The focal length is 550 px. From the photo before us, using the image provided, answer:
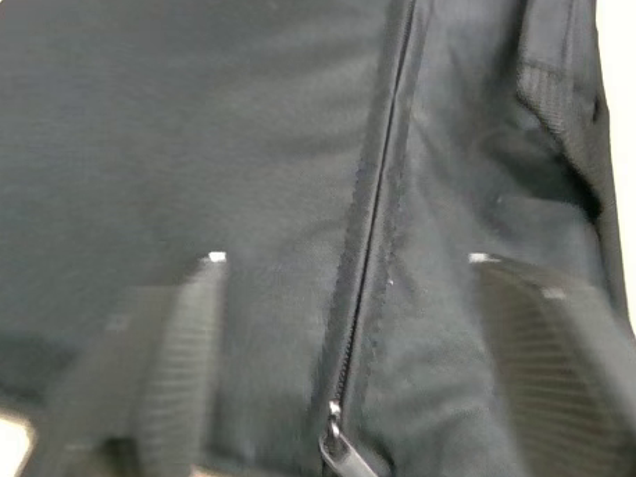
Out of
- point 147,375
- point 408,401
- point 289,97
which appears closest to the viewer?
point 147,375

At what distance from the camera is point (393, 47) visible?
0.248 m

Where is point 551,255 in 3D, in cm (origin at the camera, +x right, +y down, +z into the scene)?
(8.2, 0.6, 19.5)

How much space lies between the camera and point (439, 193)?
0.207 meters

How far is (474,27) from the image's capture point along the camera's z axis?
0.262 metres

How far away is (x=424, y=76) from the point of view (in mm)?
239

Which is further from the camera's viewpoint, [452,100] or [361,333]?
[452,100]

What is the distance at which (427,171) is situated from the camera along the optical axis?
0.695ft

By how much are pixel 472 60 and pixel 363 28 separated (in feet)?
0.172

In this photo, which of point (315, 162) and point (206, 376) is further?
point (315, 162)

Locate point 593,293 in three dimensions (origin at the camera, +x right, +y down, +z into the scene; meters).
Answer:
(0.038, 0.008, 0.078)

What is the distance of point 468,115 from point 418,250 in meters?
0.076

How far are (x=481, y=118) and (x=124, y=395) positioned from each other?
0.204 meters

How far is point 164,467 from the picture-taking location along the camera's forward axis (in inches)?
2.74

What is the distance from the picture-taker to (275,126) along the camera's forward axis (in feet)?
0.716

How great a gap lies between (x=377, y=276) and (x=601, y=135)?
4.79 inches

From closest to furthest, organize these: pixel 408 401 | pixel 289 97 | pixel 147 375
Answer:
pixel 147 375 → pixel 408 401 → pixel 289 97

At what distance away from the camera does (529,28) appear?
0.833ft

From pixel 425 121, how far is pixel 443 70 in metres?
0.034

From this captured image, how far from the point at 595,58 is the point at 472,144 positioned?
0.271 feet

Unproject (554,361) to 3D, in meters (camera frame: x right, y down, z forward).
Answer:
(0.031, 0.016, 0.074)

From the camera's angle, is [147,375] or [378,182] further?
[378,182]

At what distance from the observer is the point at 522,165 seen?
21.9cm
